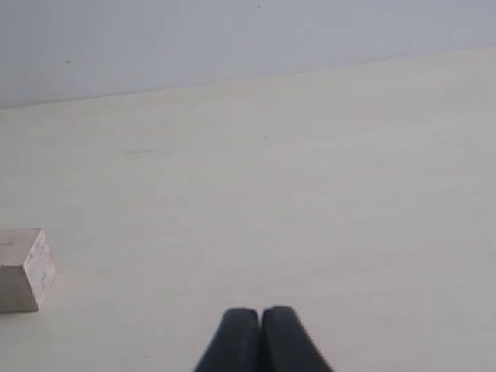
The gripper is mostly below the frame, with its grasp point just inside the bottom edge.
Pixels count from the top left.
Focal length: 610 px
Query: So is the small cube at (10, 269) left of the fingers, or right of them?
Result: Left.
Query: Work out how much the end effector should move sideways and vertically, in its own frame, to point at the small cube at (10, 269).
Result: Left 146 mm and down 107 mm.
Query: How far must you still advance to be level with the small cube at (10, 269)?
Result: 234 mm.
